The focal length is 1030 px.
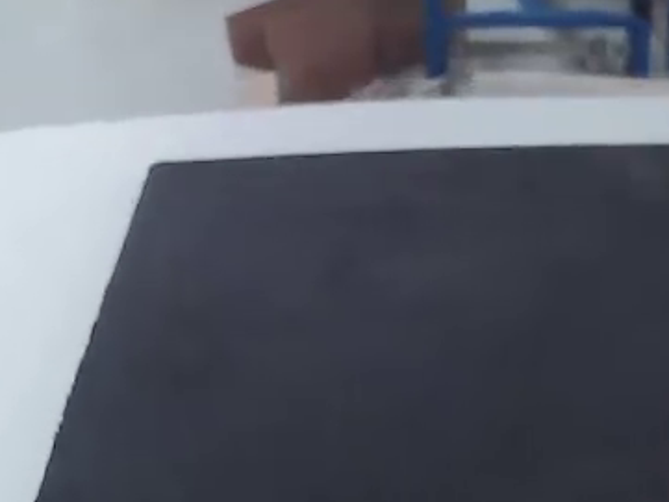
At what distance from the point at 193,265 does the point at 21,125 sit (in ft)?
7.626

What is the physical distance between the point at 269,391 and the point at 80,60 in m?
2.982

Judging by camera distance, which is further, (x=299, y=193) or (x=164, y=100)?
(x=164, y=100)

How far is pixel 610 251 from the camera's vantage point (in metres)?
0.773

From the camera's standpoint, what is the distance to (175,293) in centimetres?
75.3

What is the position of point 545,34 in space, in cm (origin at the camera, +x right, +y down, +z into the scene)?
(71.7, -74.0, 332.8)

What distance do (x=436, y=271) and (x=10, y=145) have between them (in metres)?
0.514

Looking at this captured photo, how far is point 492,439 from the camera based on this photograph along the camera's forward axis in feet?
1.939

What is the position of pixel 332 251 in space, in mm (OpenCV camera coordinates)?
(-1, 0, 793)

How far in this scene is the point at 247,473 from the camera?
0.576 m

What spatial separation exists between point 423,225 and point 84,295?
0.896ft

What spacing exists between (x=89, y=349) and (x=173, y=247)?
0.142 m

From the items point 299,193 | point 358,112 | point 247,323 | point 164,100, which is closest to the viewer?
point 247,323

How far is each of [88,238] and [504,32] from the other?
2739 mm

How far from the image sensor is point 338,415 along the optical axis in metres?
0.618

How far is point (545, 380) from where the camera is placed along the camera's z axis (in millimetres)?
637

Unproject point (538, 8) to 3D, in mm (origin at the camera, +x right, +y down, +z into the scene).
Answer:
(630, -753, 3015)

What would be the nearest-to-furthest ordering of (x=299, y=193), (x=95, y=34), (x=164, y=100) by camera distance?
1. (x=299, y=193)
2. (x=164, y=100)
3. (x=95, y=34)

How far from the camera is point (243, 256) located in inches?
31.24

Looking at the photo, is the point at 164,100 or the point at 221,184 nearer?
the point at 221,184

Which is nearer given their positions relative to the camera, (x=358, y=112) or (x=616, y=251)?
(x=616, y=251)

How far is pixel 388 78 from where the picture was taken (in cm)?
308.0

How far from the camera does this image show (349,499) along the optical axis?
55.4 centimetres
